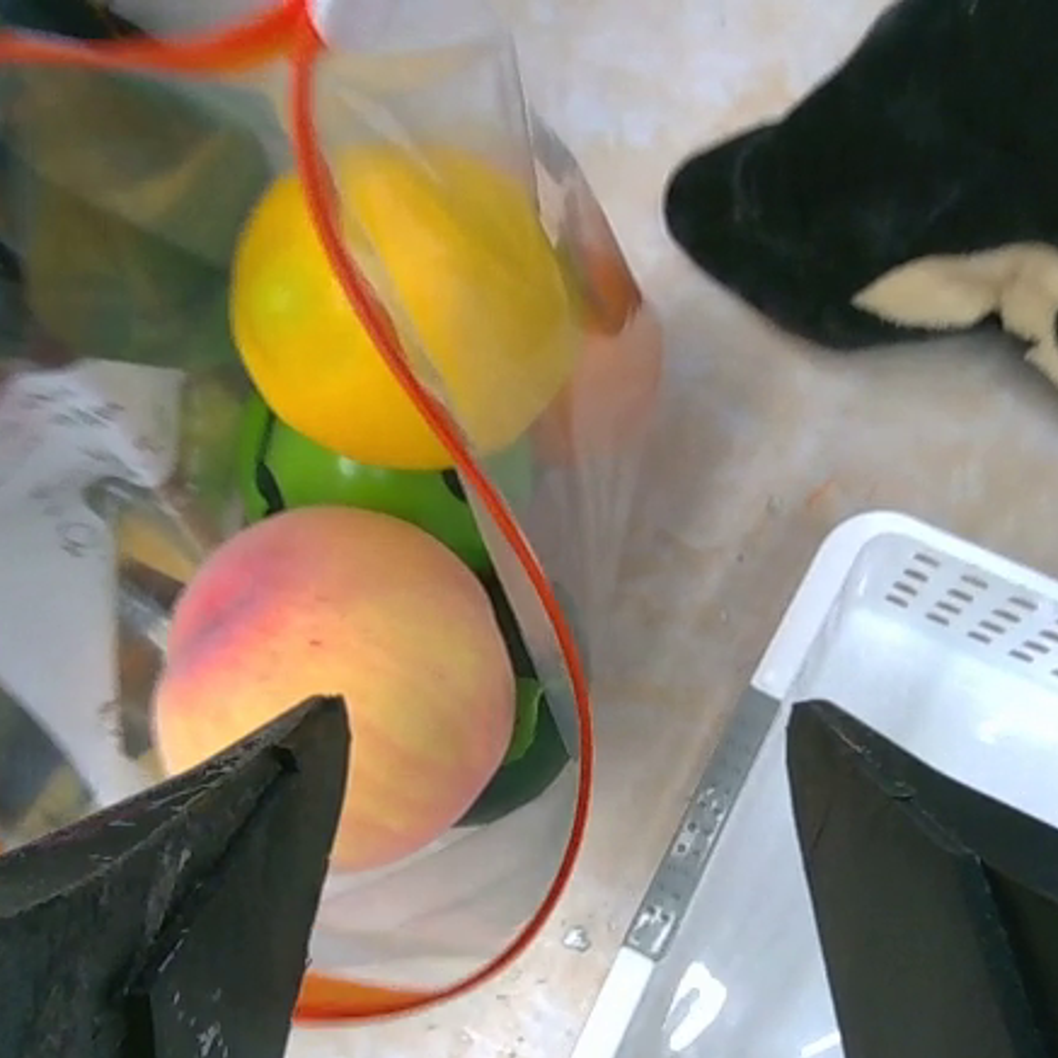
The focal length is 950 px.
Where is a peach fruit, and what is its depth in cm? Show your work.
Location: (347, 604)
Opposite edges: (186, 589), (497, 767)
Span in the image = √((497 - 186)² + (767 - 589)²) = 358 px
True span ≈ 7.3 cm
Depth = focal length × true span / span in the image = 950 × 7.3 / 358 = 19.4 cm
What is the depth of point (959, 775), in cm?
33.3
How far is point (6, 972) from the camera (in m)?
0.06
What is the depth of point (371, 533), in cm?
19.8
